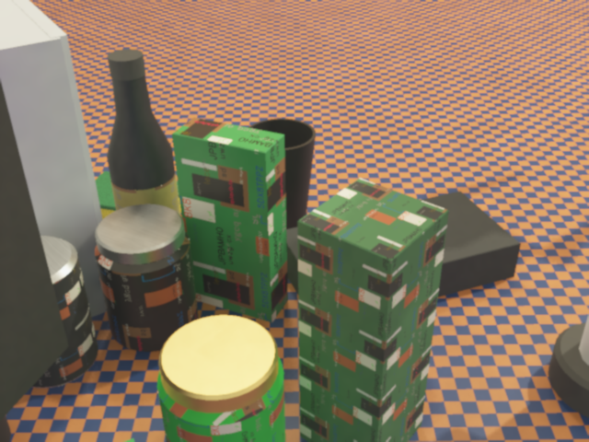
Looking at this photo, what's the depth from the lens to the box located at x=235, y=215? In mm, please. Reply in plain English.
604 mm, roughly.
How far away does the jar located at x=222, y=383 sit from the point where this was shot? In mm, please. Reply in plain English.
Maybe 412 mm.
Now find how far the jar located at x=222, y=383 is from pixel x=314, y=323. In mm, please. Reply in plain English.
Straight line: 84 mm.
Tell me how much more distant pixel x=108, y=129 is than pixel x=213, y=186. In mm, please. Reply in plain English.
by 409 mm
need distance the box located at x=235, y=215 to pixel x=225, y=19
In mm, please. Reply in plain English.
roughly 923 mm
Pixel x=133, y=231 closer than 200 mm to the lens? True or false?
false
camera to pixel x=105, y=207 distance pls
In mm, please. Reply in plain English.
Around 783 mm.
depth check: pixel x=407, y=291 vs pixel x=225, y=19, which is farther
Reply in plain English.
Pixel x=225, y=19 is deeper.
